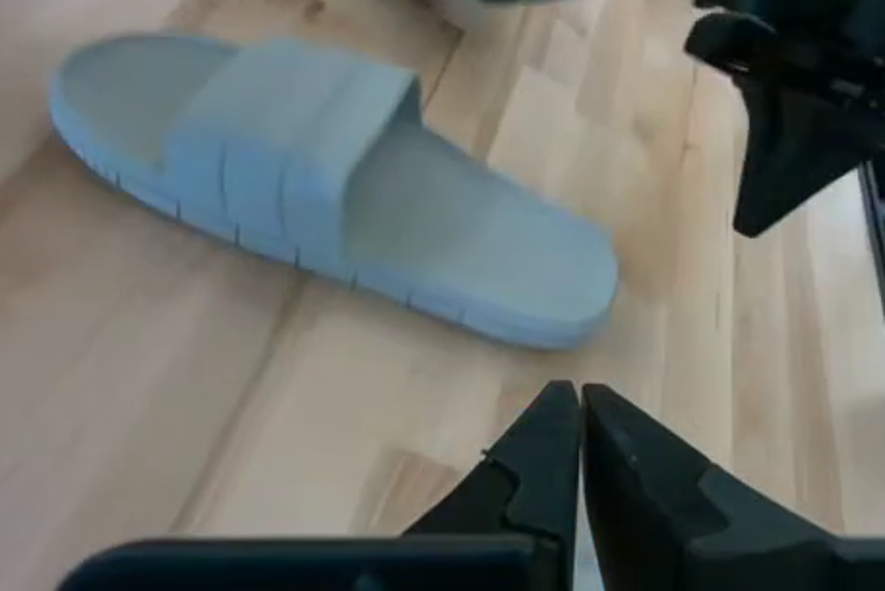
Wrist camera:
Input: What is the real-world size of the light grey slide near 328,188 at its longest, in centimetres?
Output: Approximately 26.6 centimetres.
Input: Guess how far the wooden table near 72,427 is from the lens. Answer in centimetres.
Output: Approximately 21.4 centimetres.
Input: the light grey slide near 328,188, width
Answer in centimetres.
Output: Approximately 9.9 centimetres.
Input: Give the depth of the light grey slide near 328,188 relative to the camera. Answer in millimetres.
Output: Approximately 251 millimetres.
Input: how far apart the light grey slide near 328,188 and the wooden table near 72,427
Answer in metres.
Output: Approximately 0.123 metres.
